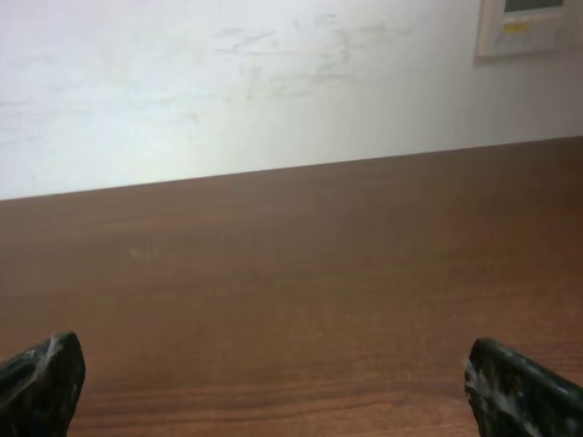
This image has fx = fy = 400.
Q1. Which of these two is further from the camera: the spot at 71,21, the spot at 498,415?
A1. the spot at 71,21

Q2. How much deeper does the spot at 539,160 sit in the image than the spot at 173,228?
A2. 8.6 cm

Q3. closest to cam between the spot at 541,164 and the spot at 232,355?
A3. the spot at 232,355

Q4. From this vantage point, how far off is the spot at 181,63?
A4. 54.0 cm

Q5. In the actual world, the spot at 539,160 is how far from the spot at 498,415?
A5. 59.9 cm

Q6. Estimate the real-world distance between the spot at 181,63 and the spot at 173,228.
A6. 23.3 cm

